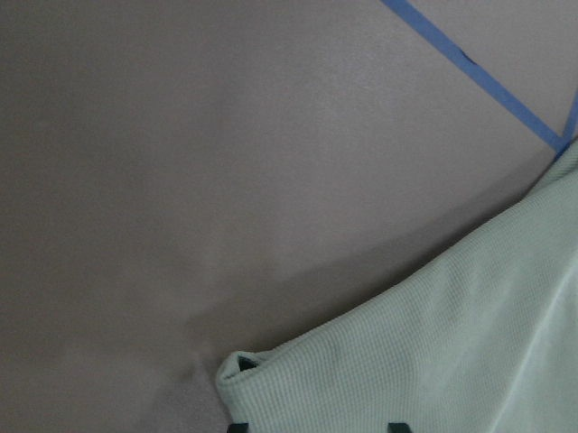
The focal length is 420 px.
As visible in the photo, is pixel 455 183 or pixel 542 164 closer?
pixel 455 183

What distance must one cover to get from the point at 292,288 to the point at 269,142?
0.068 metres

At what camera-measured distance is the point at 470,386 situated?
0.782 ft

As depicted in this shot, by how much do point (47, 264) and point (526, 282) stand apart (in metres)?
0.249

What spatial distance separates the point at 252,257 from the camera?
0.187m

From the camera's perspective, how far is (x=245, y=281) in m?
0.186

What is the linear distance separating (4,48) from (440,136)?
19.8 cm

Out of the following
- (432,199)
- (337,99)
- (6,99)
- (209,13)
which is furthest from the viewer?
(432,199)

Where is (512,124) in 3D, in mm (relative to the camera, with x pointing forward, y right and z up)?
(248, 132, 56)

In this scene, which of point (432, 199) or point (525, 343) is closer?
point (432, 199)

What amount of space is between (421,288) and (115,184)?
5.87 inches

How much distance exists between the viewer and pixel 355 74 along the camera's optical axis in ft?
0.669

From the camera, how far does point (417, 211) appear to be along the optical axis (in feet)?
0.735

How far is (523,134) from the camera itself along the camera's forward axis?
0.252m

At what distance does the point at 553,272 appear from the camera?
25.6 centimetres

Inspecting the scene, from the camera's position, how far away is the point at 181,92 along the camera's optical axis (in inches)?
6.75

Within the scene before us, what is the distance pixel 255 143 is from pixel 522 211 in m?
0.163

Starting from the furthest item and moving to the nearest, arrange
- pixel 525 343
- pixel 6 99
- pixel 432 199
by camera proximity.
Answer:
pixel 525 343, pixel 432 199, pixel 6 99

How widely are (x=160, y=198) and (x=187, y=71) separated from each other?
5.3 cm

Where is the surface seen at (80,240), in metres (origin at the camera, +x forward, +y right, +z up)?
(0.159, -0.079, -0.008)

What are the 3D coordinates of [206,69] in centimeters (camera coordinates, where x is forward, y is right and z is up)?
(17.5, -3.5, 6.2)

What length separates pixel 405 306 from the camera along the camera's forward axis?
8.04 inches

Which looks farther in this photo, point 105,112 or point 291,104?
point 291,104
